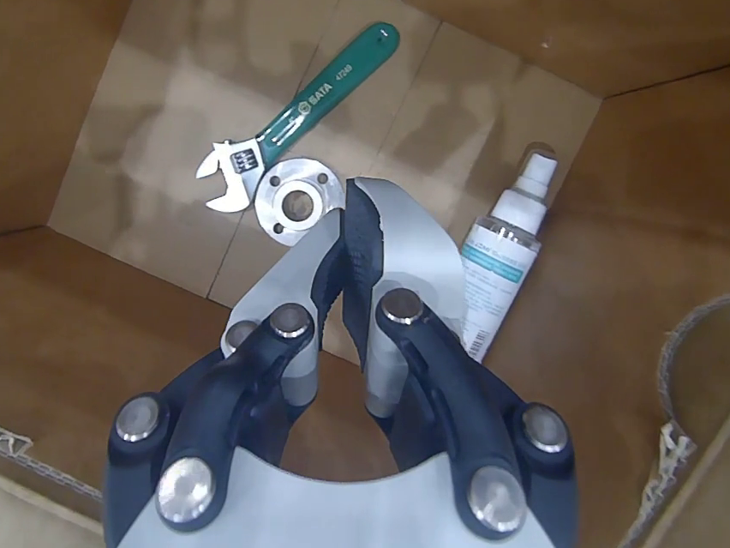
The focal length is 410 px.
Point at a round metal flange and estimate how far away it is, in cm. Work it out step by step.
Pixel: (299, 190)
Opposite edges: (259, 223), (329, 169)
Span in the image = √((329 - 259)² + (223 - 169)²) = 88 px
Real span ≈ 5.5 cm
Distance = focal length · real span / span in the image = 410 · 5.5 / 88 = 25.6 cm
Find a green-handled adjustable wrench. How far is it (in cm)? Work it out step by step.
Pixel: (246, 159)
Opposite edges: (225, 180), (375, 23)
Span in the image = √((375 - 225)² + (180 - 23)²) = 217 px
Real span ≈ 13.1 cm
Distance = focal length · real span / span in the image = 410 · 13.1 / 217 = 24.8 cm
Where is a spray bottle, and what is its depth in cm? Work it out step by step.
Pixel: (500, 247)
Opposite edges: (468, 234), (531, 267)
Span in the image = √((531 - 468)² + (267 - 234)²) = 71 px
Real span ≈ 3.8 cm
Distance = focal length · real span / span in the image = 410 · 3.8 / 71 = 21.9 cm
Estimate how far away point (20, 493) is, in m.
0.11
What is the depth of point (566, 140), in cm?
25.3
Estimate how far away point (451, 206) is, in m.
0.26
